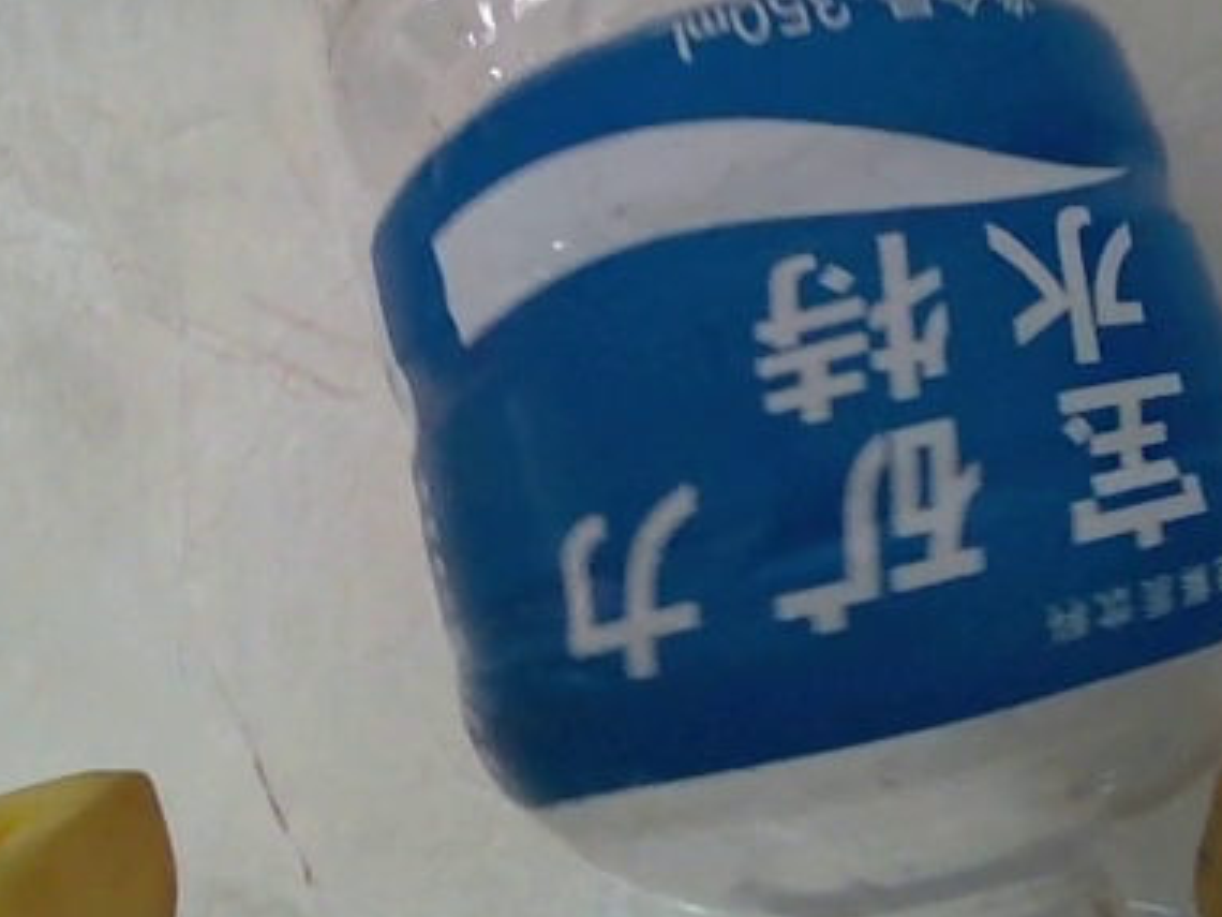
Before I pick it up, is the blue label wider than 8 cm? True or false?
False

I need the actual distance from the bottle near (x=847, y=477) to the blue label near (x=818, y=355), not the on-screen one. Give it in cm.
Approx. 0.7 cm

